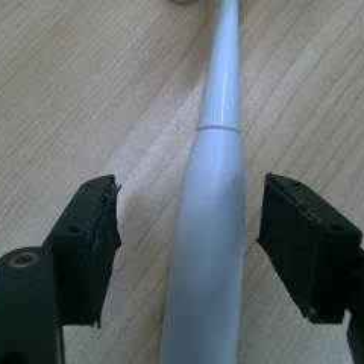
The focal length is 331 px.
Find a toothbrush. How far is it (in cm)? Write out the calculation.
Location: (209, 228)
Endpoints: (183, 180), (244, 186)
Size in pixels = √((244 − 183)² + (186 − 180)²) = 61 px
True size ≈ 2.2 cm
Distance from the camera = focal length × true size ÷ size in pixels = 331 × 2.2 ÷ 61 = 11.9 cm
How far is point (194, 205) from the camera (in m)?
0.116
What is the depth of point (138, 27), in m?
0.140
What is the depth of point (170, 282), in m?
0.118
